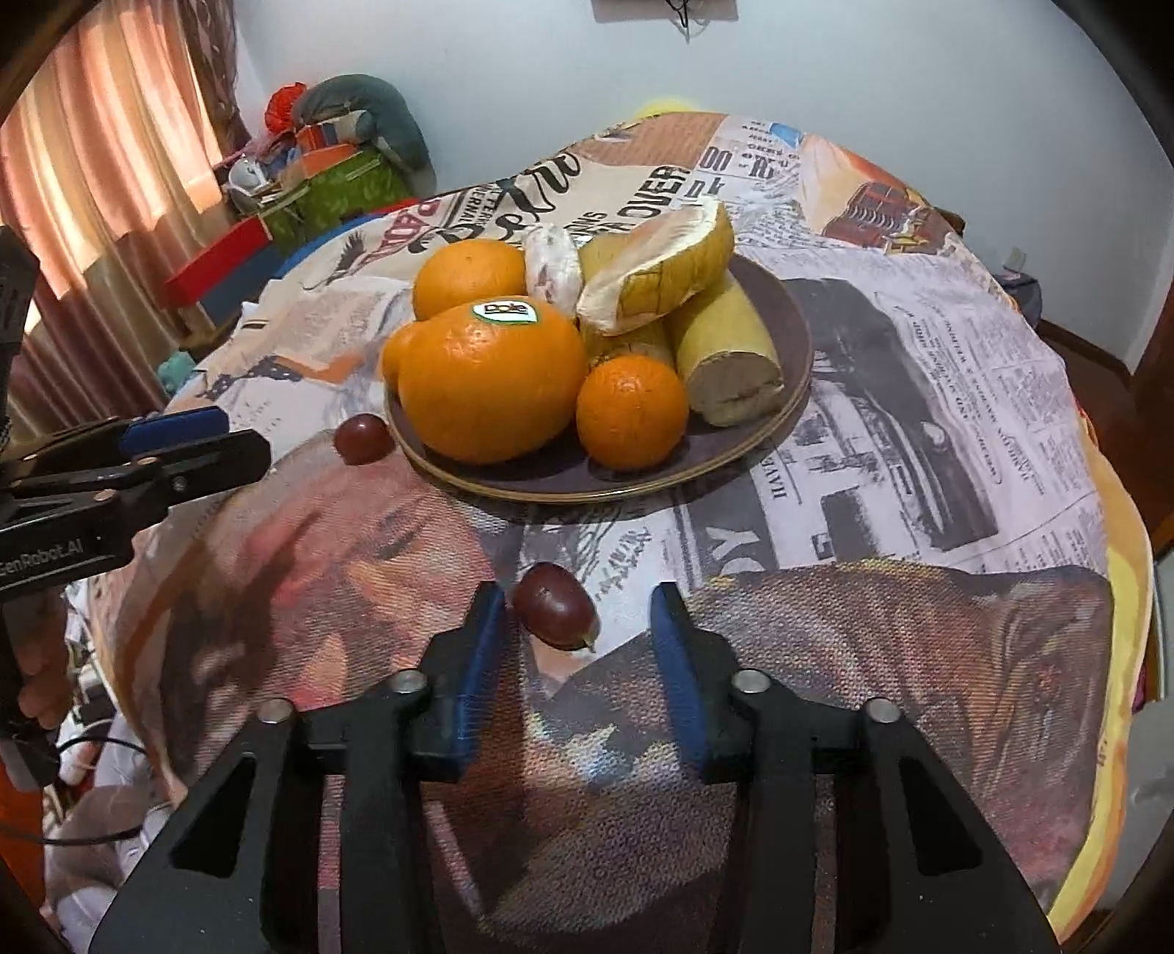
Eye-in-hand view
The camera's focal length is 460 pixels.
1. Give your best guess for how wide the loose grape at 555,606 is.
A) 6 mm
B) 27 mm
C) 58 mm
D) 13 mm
B)
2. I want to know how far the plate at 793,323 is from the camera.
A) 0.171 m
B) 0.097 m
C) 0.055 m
A)
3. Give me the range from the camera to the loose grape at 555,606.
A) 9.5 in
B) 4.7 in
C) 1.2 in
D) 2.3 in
B)
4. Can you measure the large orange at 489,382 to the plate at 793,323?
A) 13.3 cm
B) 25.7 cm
A)
